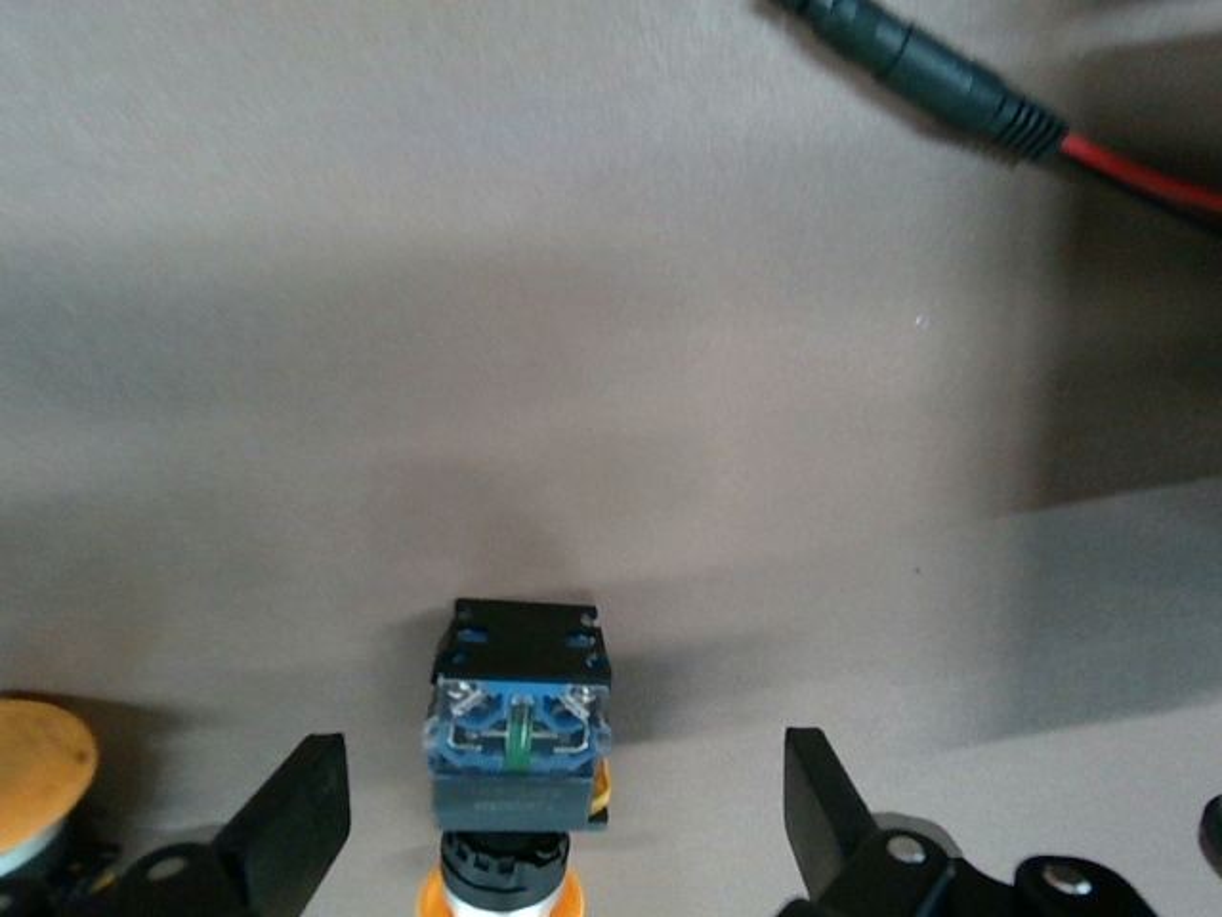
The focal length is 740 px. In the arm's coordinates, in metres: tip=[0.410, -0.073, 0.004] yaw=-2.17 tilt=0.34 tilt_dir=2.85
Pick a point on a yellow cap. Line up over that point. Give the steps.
Yellow cap: pixel (48, 749)
Spot straight below the gripper: (570, 746)
Error right in the picture ≈ -0.105 m
Error up in the picture ≈ 0.012 m
Picture right, in the arm's axes = (cos(yaw), sin(yaw)) = (cos(-2.17), sin(-2.17)) = (-0.564, -0.826)
Picture up, in the arm's axes = (-sin(yaw), cos(yaw)) = (0.826, -0.564)
Move = error right × picture right + error up × picture up = -0.105 × (-0.564, -0.826) + 0.012 × (0.826, -0.564) = (0.069, 0.080) m
Target = tip + move = (0.410, -0.073) + (0.069, 0.080) = (0.479, 0.007) m
Length of the move = √(0.069² + 0.080²) = 0.106 m
Lined up before the move (within 0.02 m)? 0.106 ≥ 0.02, so no
